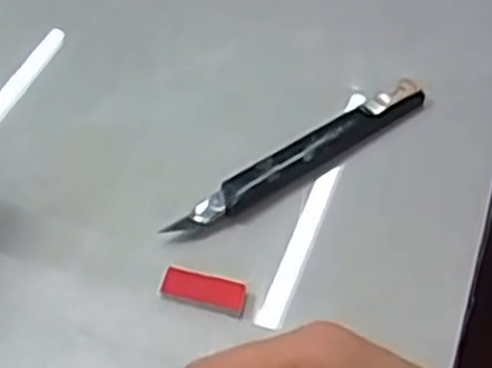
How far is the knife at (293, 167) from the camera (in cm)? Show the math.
Opposite edges: (165, 234), (422, 90)
True size across the view ≈ 13.9 cm
Size in the image = √((422 − 165)² + (234 − 90)²) = 295 px
Focal length ≈ 840 px
Depth = focal length × true size ÷ size in the image = 840 × 13.9 ÷ 295 = 39.6 cm
